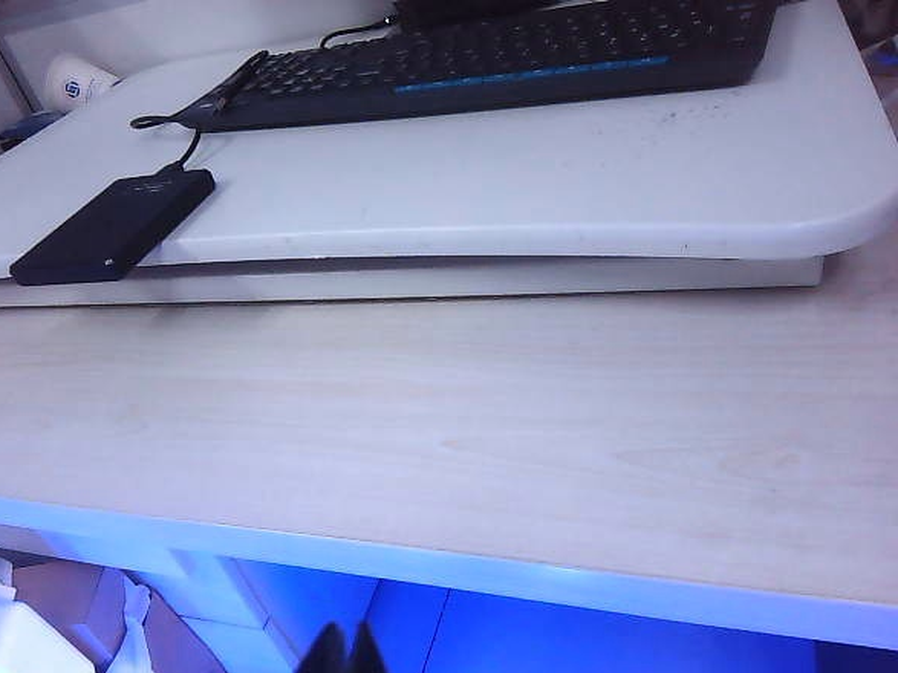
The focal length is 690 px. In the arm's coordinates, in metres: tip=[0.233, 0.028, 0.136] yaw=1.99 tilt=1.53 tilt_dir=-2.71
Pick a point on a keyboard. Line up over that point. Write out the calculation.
Keyboard: at (614, 46)
Spot straight below the gripper: below the image
Gap right in the image ≈ 0.119 m
Gap up in the image ≈ 0.420 m
Image right, in the arm's axes = (cos(yaw), sin(yaw)) = (cos(1.99), sin(1.99)) = (-0.407, 0.913)
Image up, in the arm's axes = (-sin(yaw), cos(yaw)) = (-0.913, -0.407)
Move = gap right * image right + gap up * image up = 0.119 * (-0.407, 0.913) + 0.420 * (-0.913, -0.407) = (-0.432, -0.062) m
New position = tip + move = (0.233, 0.028) + (-0.432, -0.062) = (-0.199, -0.034) m
Length of the move = sqrt((-0.432)^2 + (-0.062)^2) = 0.436 m
Lined up before moving (within 0.02 m)? 0.436 >= 0.02, so no
